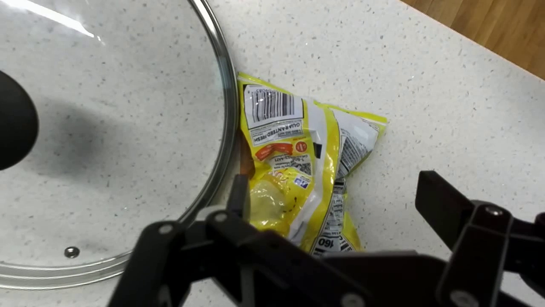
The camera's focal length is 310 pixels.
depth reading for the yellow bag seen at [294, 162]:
22 cm
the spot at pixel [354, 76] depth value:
26 cm
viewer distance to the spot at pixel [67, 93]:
22 cm
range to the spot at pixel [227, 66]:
23 cm
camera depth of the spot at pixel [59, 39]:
21 cm
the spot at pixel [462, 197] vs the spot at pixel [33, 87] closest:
The spot at pixel [462, 197]
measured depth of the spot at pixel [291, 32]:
24 cm
